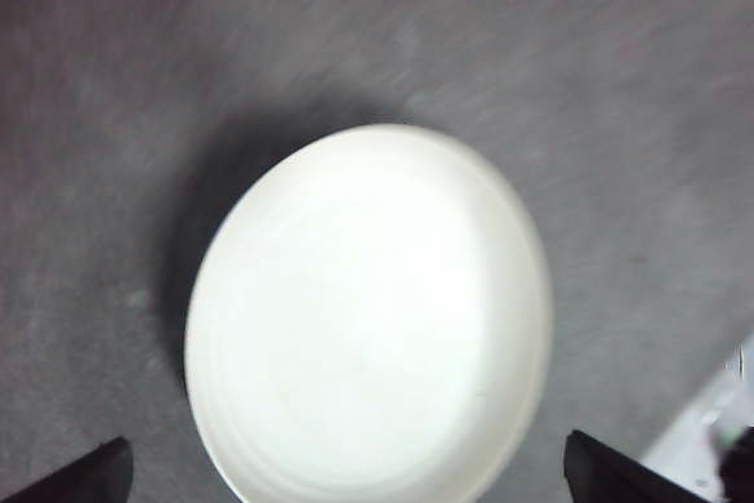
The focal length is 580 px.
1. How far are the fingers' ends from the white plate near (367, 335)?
The fingertips are 7.5 inches from the white plate near (367, 335).
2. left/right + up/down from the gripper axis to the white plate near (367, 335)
To center the white plate near (367, 335) on the tool axis, the gripper moves 0.3 inches to the right and 2.0 inches down.
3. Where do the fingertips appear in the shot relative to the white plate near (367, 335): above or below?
In the shot, the fingertips are below the white plate near (367, 335).
